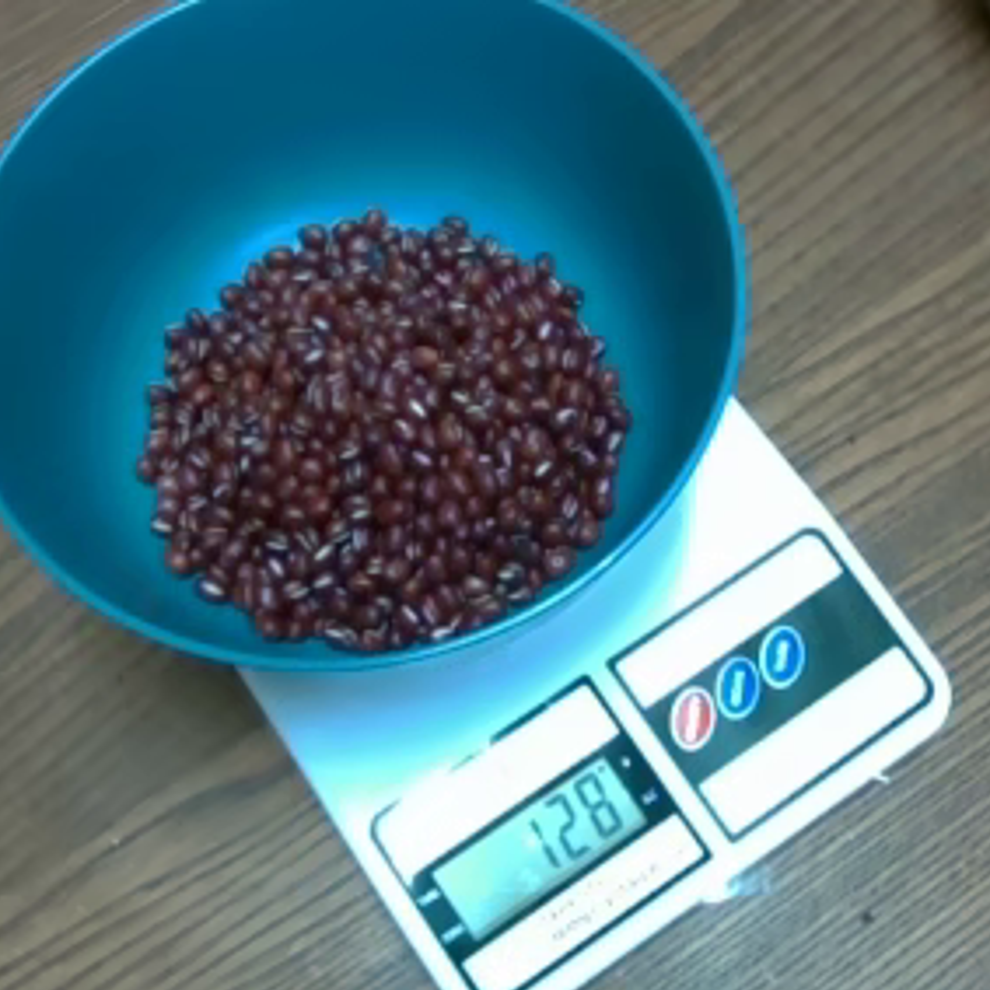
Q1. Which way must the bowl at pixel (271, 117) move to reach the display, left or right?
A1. Right

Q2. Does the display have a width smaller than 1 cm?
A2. No

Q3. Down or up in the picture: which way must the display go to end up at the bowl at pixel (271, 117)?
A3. Up

